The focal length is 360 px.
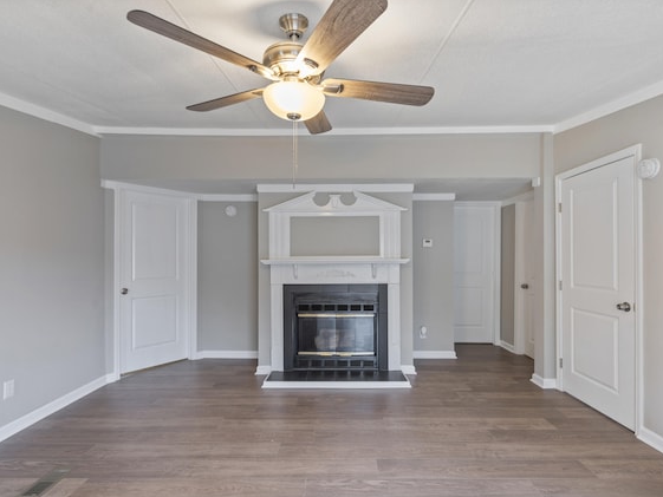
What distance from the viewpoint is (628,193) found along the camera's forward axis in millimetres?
2543

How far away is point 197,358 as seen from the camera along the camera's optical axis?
431 centimetres

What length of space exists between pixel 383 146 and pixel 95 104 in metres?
2.39

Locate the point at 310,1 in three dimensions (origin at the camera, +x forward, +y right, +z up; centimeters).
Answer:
(164, -10, 111)

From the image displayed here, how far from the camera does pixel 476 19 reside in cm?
177

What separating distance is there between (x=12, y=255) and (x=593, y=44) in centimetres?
394

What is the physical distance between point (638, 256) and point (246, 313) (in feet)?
12.2

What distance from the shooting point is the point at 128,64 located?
7.22 feet

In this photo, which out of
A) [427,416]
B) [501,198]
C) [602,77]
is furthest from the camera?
[501,198]

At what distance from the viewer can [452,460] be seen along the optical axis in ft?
7.22

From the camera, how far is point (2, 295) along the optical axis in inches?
99.7

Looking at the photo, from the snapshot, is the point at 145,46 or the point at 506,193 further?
the point at 506,193

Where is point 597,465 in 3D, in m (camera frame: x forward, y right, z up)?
(2.15, 1.59, -1.30)

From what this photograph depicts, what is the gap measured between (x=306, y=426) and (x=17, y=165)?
2824mm

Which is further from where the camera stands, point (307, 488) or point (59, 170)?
point (59, 170)

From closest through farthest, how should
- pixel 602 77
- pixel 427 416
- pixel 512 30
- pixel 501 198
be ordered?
pixel 512 30
pixel 602 77
pixel 427 416
pixel 501 198

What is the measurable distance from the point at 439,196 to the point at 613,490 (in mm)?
3078

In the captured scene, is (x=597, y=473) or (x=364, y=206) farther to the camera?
(x=364, y=206)

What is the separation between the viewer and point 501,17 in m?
1.75

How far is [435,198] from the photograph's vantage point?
4339 mm

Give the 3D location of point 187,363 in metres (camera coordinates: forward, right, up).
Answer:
(4.17, -1.65, -1.32)

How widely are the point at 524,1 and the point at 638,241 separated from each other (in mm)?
1821

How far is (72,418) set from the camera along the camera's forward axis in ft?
9.20
